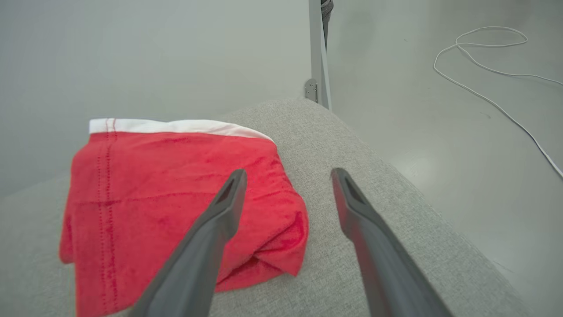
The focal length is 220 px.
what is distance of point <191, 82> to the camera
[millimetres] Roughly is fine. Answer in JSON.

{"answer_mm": 473}

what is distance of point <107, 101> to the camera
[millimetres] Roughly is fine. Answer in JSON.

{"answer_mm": 441}

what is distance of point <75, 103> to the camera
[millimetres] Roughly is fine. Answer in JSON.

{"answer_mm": 420}

